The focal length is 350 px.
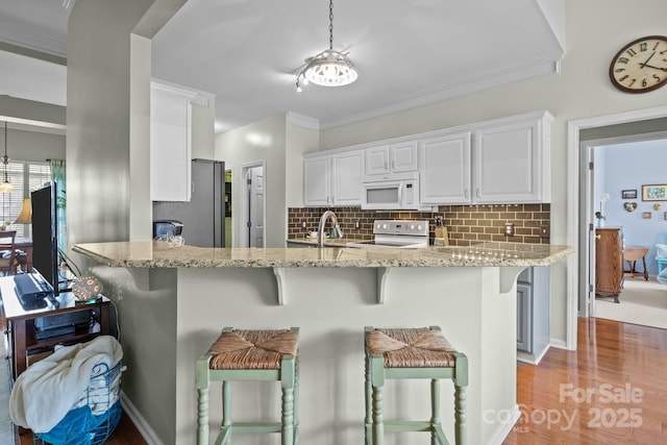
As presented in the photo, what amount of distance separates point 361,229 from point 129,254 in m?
3.59

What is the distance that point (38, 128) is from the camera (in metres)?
6.29

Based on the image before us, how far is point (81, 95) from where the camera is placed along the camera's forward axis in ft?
9.12

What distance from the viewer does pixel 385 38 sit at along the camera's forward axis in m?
2.79

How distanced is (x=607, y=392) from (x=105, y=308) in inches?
133

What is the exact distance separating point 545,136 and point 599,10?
1.13 m

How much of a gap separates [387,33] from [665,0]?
2.18m

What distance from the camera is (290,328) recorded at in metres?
1.60

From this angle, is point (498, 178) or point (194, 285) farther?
point (498, 178)

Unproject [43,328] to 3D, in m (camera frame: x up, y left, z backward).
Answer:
(-0.63, 1.73, -2.12)

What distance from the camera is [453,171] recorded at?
11.4 feet

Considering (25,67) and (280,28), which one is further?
(25,67)

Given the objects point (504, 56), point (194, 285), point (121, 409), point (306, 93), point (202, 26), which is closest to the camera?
point (194, 285)

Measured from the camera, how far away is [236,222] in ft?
18.9

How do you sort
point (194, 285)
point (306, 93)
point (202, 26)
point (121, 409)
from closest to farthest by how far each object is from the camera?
point (194, 285) → point (121, 409) → point (202, 26) → point (306, 93)

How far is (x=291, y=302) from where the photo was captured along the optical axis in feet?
5.32

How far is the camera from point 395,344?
1387 millimetres

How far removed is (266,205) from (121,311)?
3.10m

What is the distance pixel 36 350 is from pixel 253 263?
1.84 m

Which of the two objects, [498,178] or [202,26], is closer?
[202,26]

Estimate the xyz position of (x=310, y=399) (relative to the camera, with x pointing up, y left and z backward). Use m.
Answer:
(-0.81, 0.11, -1.63)

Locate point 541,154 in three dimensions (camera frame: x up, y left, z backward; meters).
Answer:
(0.57, -1.75, -2.98)

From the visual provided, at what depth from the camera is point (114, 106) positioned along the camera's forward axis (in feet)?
7.50
